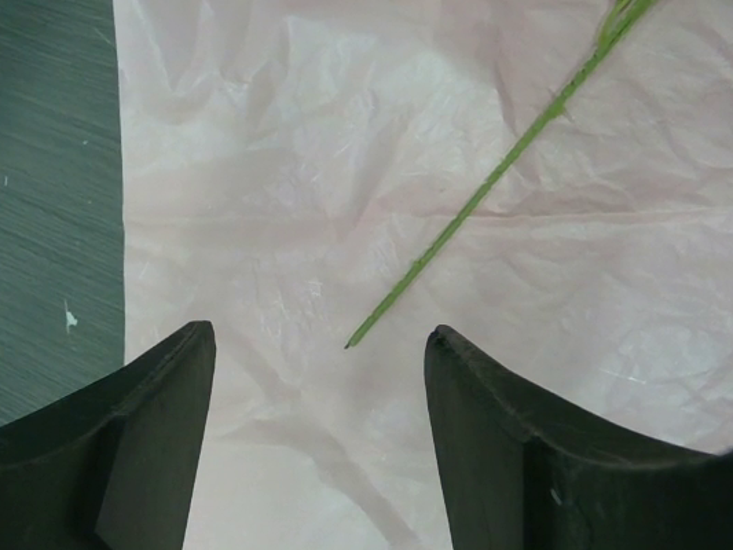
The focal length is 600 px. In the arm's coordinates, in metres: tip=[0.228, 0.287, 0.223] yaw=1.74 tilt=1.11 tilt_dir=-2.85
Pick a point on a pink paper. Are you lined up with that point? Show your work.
Pink paper: at (675, 271)
Where the gripper would land if lowered straight down: (407, 372)
Gap right in the picture ≈ 0.148 m
Gap up in the picture ≈ 0.052 m
Picture right, in the arm's axes = (cos(yaw), sin(yaw)) = (cos(1.74), sin(1.74)) = (-0.168, 0.986)
Picture up, in the arm's axes = (-sin(yaw), cos(yaw)) = (-0.986, -0.168)
Move = gap right × picture right + gap up × picture up = 0.148 × (-0.168, 0.986) + 0.052 × (-0.986, -0.168) = (-0.076, 0.137) m
Goal = tip + move = (0.228, 0.287) + (-0.076, 0.137) = (0.152, 0.424) m
Length of the move = √((-0.076)² + 0.137²) = 0.157 m
Lined up (within 0.02 m)? 0.157 ≥ 0.02, so no
